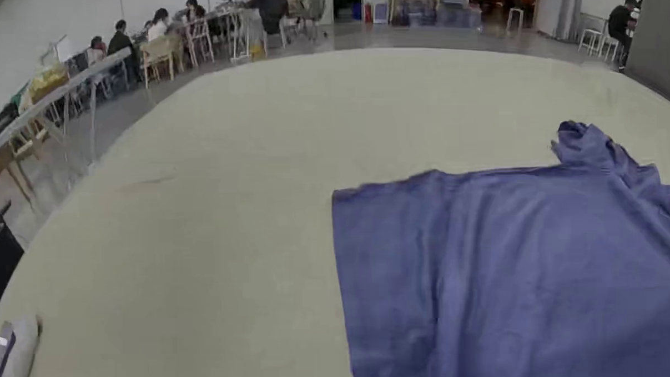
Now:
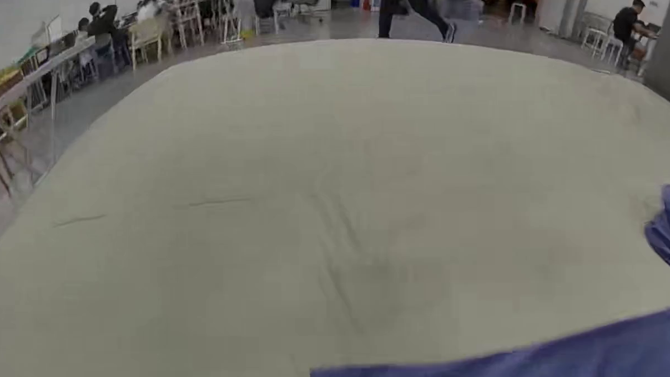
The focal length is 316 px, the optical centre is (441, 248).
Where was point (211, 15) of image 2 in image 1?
[220, 33]
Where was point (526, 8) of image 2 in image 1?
[523, 12]
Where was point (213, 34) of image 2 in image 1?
[222, 51]
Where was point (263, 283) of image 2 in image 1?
[321, 194]
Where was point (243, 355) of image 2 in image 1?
[310, 230]
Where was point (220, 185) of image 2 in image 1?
[278, 147]
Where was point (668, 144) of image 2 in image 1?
[634, 117]
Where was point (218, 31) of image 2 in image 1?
[227, 48]
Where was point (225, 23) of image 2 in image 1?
[233, 40]
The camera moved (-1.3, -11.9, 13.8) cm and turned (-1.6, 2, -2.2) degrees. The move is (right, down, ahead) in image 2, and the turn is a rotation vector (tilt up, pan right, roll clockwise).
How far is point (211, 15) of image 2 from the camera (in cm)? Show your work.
Match in image 1: (220, 33)
Lens distortion: too large to triangulate
Depth by eye: about 311.5 cm
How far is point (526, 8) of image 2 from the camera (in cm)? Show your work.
Match in image 1: (523, 12)
Lens distortion: too large to triangulate
Depth by eye: about 579.8 cm
